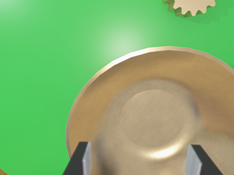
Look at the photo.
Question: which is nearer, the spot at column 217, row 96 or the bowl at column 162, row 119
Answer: The spot at column 217, row 96.

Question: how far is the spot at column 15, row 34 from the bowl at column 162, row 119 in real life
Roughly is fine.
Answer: 7 in.

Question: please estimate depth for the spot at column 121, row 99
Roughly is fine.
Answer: 8 in.

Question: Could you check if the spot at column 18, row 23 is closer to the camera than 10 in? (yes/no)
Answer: Yes.

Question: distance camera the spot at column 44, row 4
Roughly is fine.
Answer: 7 in.

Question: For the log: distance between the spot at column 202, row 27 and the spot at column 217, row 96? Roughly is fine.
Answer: 3 in.

